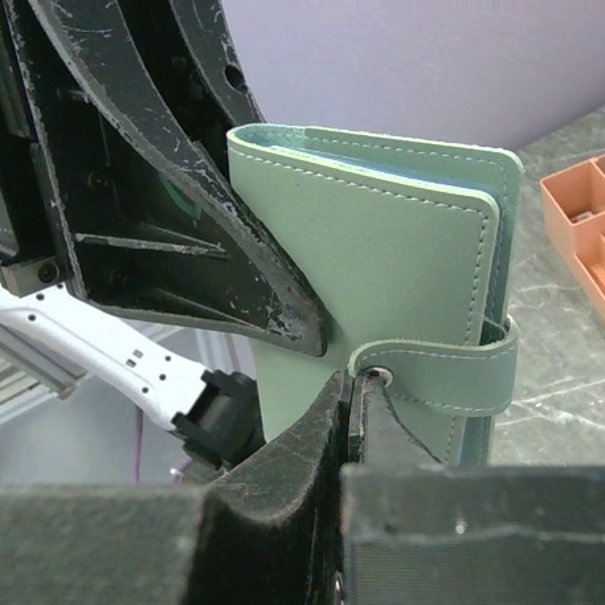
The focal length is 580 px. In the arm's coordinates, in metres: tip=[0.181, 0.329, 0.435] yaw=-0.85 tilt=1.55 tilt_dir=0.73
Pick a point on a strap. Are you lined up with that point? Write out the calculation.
Strap: at (458, 377)
Where the gripper would land if lowered vertically: below the image
Gap right in the image ≈ 0.026 m
Gap up in the image ≈ -0.003 m
Image right, in the arm's axes = (cos(yaw), sin(yaw)) = (cos(-0.85), sin(-0.85)) = (0.660, -0.751)
Image up, in the arm's axes = (-sin(yaw), cos(yaw)) = (0.751, 0.660)
Move = gap right · image right + gap up · image up = 0.026 · (0.660, -0.751) + (-0.003) · (0.751, 0.660) = (0.015, -0.022) m
Target = tip + move = (0.181, 0.329) + (0.015, -0.022) = (0.196, 0.307) m
Length of the move = √(0.015² + (-0.022)²) = 0.027 m
Lined up (within 0.02 m)? 0.027 ≥ 0.02, so no
